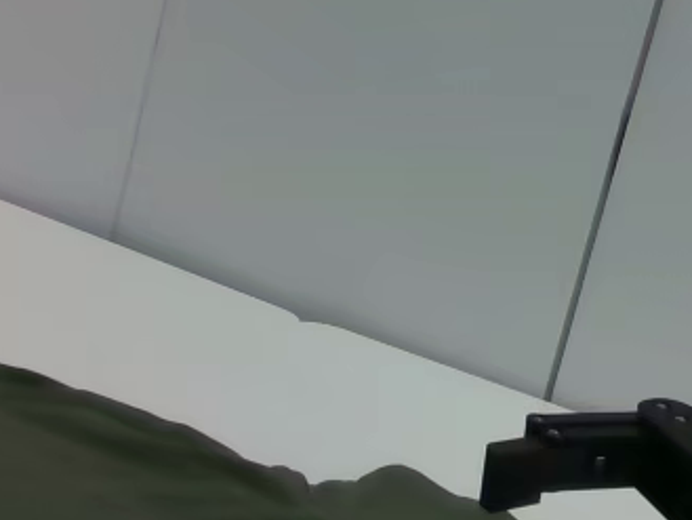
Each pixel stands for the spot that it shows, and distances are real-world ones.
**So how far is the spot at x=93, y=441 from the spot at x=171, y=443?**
~3.5 cm

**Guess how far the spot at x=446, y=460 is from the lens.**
~70.1 cm

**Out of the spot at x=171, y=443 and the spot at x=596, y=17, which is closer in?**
The spot at x=171, y=443

